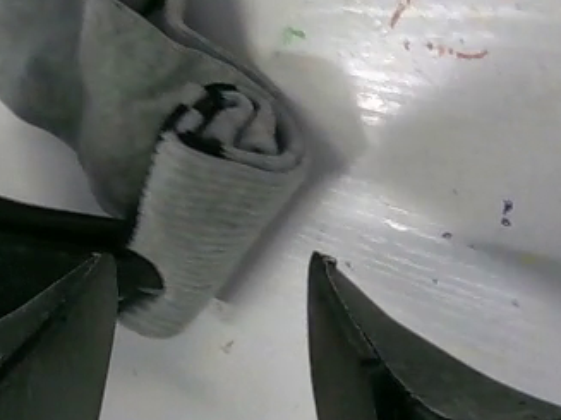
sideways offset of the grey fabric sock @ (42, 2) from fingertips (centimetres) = left 5.9
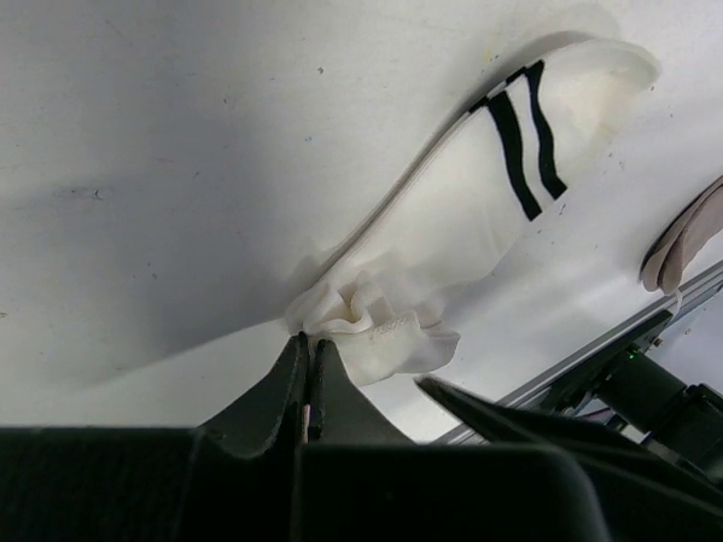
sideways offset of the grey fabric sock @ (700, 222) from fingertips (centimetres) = right 28.0
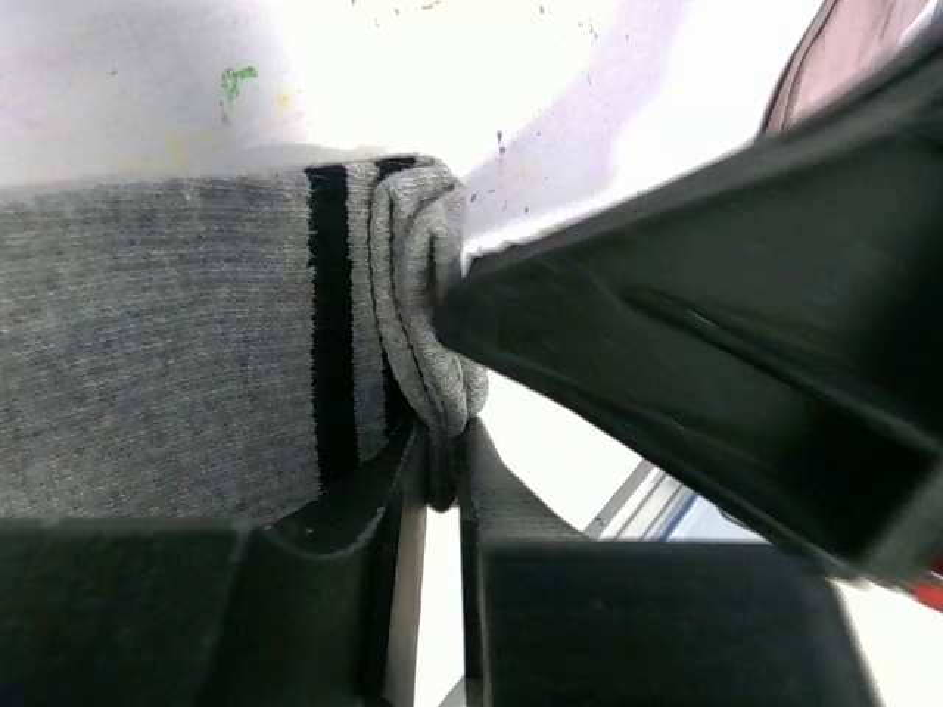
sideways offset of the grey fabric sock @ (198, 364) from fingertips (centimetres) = left 4.3
